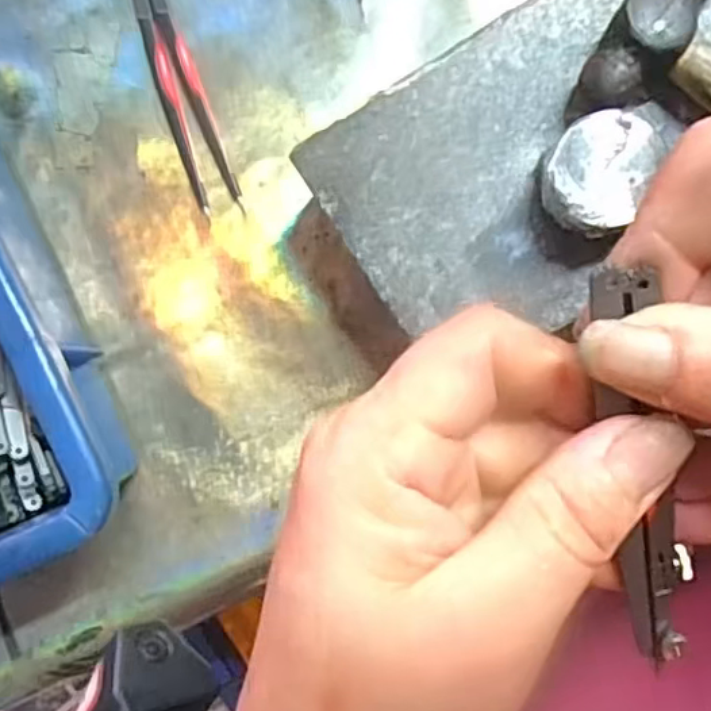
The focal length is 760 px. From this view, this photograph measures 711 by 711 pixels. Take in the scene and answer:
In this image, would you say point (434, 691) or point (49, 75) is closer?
point (434, 691)

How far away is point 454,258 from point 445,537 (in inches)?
4.71

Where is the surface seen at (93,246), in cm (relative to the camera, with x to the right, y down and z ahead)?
(-11.5, -4.8, 32.8)

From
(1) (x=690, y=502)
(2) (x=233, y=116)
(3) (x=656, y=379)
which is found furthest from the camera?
(2) (x=233, y=116)

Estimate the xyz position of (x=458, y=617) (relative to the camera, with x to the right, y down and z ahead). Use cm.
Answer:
(1.9, 4.9, 14.4)

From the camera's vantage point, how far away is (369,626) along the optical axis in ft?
0.47

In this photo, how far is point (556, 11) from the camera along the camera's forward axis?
0.802ft

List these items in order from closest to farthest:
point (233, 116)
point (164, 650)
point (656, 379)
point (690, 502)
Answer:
1. point (656, 379)
2. point (690, 502)
3. point (164, 650)
4. point (233, 116)

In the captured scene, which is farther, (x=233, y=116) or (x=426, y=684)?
(x=233, y=116)

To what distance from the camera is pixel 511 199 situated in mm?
248

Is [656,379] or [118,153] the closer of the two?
[656,379]

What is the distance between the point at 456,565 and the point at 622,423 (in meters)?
0.04

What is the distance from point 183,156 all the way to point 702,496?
242 millimetres

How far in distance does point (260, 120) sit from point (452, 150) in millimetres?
104

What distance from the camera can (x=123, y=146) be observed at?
32.5 cm

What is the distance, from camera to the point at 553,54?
0.803 feet

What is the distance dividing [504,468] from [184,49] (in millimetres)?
237

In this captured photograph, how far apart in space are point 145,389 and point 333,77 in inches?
6.11

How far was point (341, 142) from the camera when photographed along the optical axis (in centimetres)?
25.3

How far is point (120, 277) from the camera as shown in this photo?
327 mm

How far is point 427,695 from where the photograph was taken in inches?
5.65

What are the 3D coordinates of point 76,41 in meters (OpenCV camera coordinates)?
(-0.123, -0.138, 0.326)

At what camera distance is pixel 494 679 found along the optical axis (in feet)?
0.48
